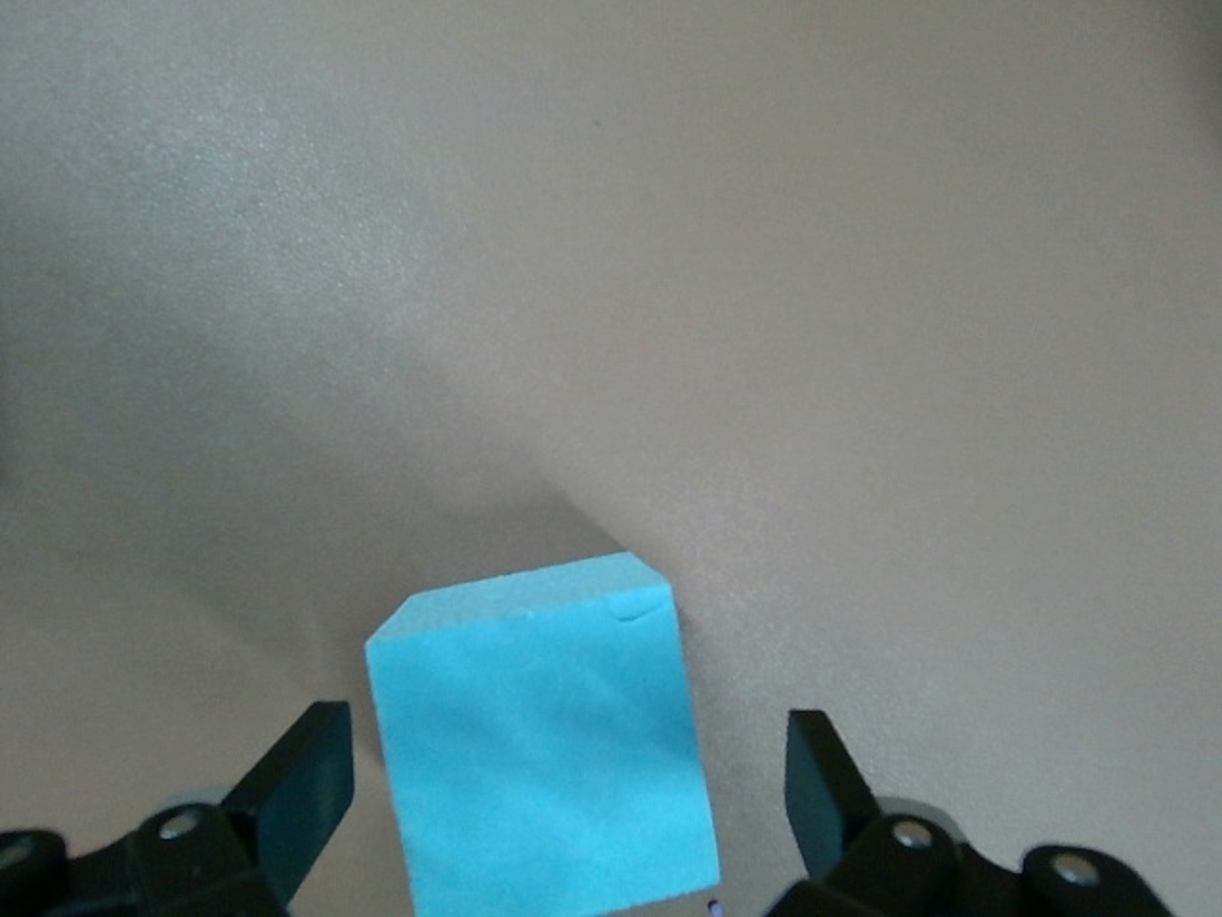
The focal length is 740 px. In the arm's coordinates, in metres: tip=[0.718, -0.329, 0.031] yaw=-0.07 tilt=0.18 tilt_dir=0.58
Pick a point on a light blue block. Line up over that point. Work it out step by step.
Light blue block: pixel (545, 734)
Spot straight below the gripper: (570, 746)
Error right in the picture ≈ -0.007 m
Error up in the picture ≈ 0.012 m
Picture right, in the arm's axes = (cos(yaw), sin(yaw)) = (cos(-0.07), sin(-0.07)) = (0.998, -0.070)
Picture up, in the arm's axes = (-sin(yaw), cos(yaw)) = (0.070, 0.998)
Move = error right * picture right + error up * picture up = -0.007 * (0.998, -0.070) + 0.012 * (0.070, 0.998) = (-0.006, 0.012) m
New position = tip + move = (0.718, -0.329) + (-0.006, 0.012) = (0.712, -0.317) m
Length of the move = sqrt((-0.006)^2 + 0.012^2) = 0.013 m
Lined up before moving (within 0.02 m)? 0.013 < 0.02, so yes
